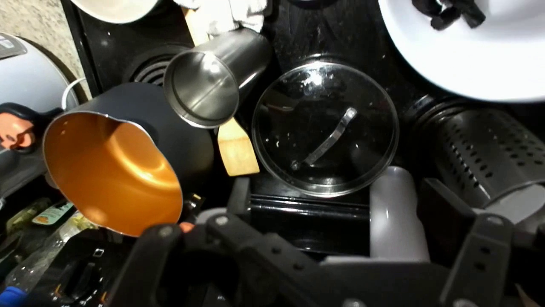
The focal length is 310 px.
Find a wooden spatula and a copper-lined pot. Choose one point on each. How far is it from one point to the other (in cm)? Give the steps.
Wooden spatula: pixel (238, 154), depth: about 53.8 cm
Copper-lined pot: pixel (110, 179), depth: about 57.5 cm
Difference in the image plane: about 24.4 cm
Depth difference = 57.5 - 53.8 = 3.7 cm
Straight-line distance = sqrt(difference in the image plane^2 + depth difference^2) = sqrt(24.4^2 + 3.7^2) = 24.7 cm
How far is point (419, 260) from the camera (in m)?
0.356
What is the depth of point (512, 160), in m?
0.318
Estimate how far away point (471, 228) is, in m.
0.109
